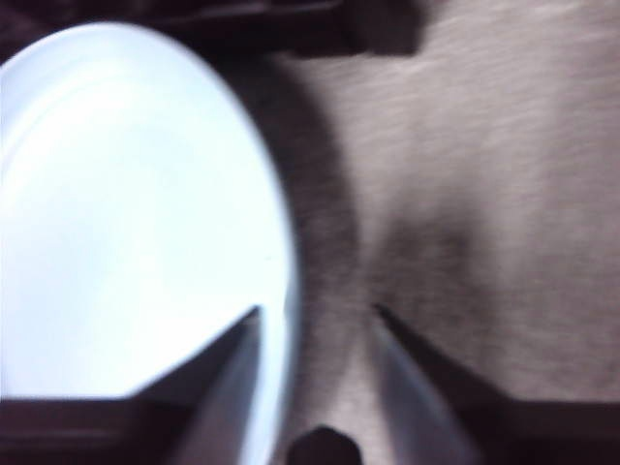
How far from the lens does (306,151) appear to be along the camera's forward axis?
155 mm

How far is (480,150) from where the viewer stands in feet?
0.426

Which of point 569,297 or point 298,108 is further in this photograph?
point 298,108

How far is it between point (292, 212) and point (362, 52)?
0.192 ft

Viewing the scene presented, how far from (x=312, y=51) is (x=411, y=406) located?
0.113 meters

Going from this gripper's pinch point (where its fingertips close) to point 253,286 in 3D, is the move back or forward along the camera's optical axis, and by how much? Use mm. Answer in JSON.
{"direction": "forward", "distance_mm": 35}

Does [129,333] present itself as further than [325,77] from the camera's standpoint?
Yes

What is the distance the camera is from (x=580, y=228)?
11.8cm

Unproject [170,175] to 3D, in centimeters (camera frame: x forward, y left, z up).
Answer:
(17.7, 5.9, 2.2)

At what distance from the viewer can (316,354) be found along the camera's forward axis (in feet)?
0.492

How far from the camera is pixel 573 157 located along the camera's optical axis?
4.70 inches

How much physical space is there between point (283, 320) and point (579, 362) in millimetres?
85

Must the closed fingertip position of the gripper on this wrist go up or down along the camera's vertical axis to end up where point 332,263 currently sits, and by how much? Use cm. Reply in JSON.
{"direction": "up", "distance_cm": 1.9}

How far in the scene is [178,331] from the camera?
0.172 m

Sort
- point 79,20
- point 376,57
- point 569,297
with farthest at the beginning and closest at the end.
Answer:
point 79,20 → point 376,57 → point 569,297

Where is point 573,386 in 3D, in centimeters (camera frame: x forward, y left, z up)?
(11.7, -6.8, -4.1)

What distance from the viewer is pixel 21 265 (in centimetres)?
21.4

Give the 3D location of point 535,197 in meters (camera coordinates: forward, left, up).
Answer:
(0.123, -0.061, 0.010)

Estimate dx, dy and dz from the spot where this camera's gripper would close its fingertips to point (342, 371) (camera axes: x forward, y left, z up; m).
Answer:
(0.022, -0.007, -0.017)

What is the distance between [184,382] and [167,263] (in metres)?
0.099

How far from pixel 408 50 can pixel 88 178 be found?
0.148 m

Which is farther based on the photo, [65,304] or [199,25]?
[65,304]

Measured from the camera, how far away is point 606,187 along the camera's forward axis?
11.6cm

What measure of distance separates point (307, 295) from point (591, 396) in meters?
0.087

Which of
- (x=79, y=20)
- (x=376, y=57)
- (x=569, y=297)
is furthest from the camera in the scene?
(x=79, y=20)

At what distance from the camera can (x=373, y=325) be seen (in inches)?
4.76

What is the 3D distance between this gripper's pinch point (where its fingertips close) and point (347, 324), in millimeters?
24
